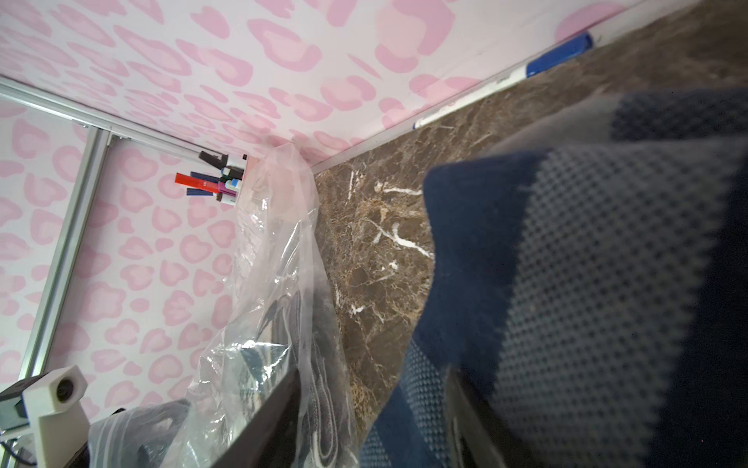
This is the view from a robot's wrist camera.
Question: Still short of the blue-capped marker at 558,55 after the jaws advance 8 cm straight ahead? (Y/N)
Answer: Y.

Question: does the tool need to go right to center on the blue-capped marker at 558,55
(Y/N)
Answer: Y.

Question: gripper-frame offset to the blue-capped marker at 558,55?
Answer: Right 10.8 cm / up 10.7 cm / forward 11.8 cm.

